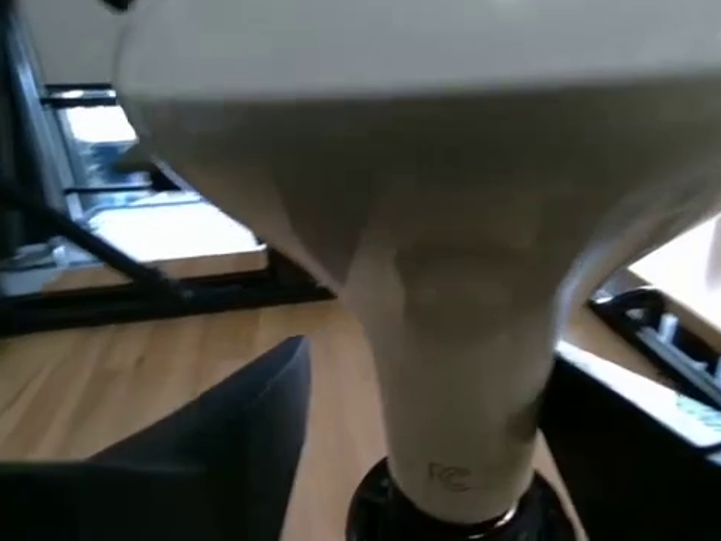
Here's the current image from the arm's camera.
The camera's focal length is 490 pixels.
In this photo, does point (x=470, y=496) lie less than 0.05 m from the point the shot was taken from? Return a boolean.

False

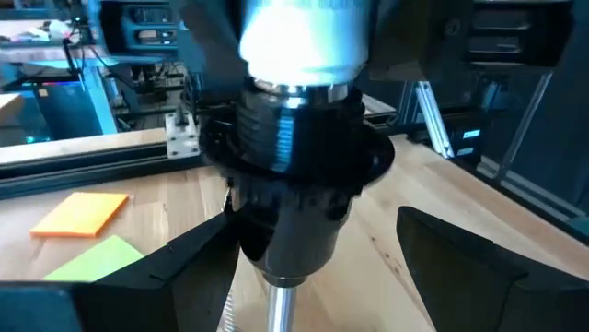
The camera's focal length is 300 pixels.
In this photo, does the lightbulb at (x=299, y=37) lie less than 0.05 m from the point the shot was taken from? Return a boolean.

False

